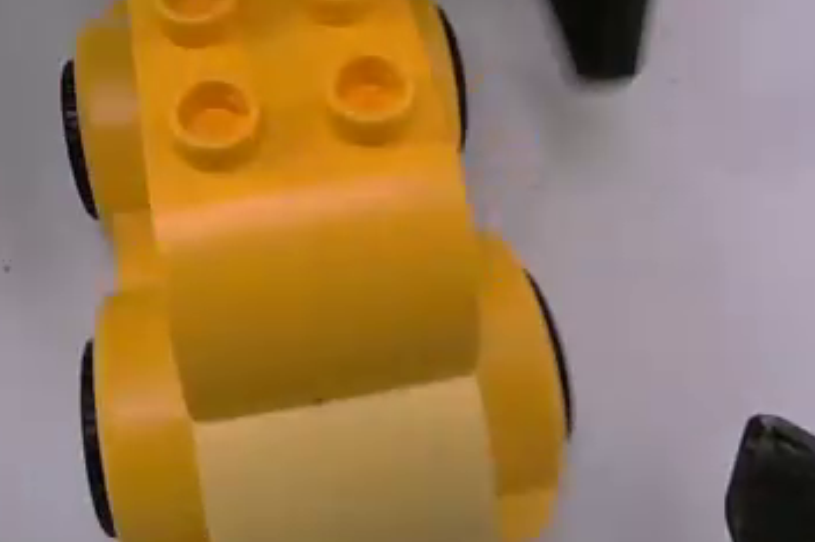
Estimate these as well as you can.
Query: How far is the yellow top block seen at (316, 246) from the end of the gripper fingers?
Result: It's 25 mm.
